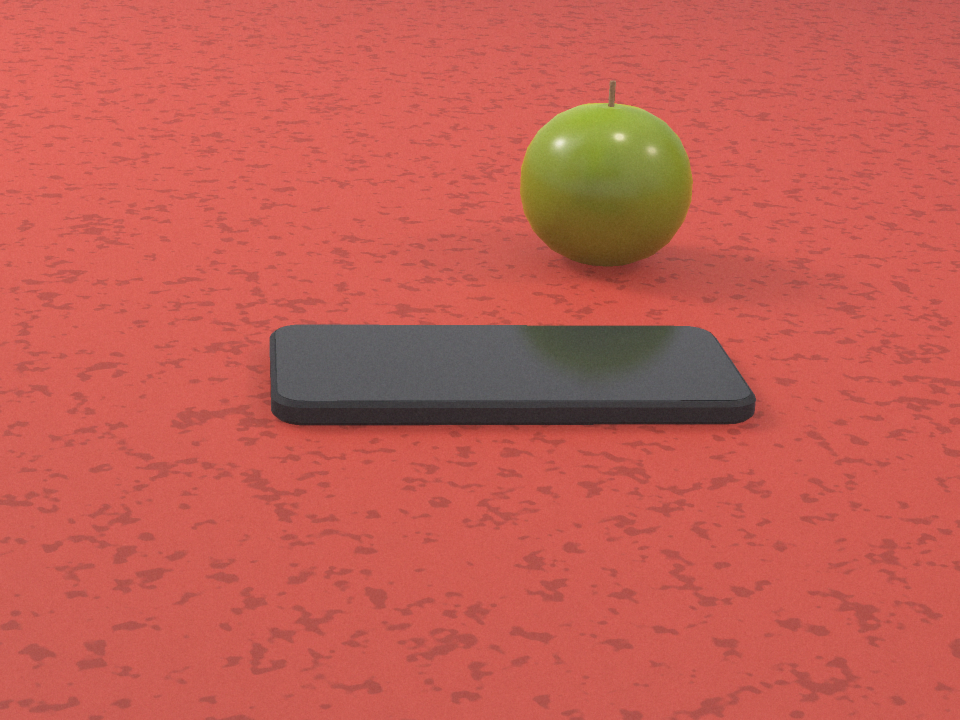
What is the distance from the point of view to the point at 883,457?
0.59 metres

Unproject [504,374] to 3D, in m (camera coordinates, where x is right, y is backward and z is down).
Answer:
(0.008, -0.620, 0.005)

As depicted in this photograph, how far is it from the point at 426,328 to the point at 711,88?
0.49 meters

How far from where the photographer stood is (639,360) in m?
0.64

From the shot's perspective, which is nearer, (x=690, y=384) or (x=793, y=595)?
(x=793, y=595)

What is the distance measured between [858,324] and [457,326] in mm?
157

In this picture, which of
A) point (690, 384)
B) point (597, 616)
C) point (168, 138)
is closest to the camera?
point (597, 616)

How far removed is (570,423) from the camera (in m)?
0.60

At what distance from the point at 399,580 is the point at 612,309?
0.24 meters

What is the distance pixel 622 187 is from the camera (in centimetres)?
72.7

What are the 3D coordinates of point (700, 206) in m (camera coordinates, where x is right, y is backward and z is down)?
(0.100, -0.856, -0.070)

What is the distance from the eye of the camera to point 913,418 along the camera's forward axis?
0.62 meters

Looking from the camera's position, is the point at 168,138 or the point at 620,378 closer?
the point at 620,378

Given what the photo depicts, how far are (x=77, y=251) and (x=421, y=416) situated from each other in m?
0.22

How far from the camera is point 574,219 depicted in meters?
0.73

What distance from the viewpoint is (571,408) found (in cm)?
59.9

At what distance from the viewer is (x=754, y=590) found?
0.50 meters

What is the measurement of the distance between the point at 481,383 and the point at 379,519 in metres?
0.09

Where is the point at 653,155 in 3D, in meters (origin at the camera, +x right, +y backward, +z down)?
(0.067, -0.732, -0.079)

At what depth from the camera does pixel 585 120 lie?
0.74 meters

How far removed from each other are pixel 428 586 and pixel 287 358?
0.502ft

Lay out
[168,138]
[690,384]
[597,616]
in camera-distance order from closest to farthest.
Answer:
[597,616] → [690,384] → [168,138]
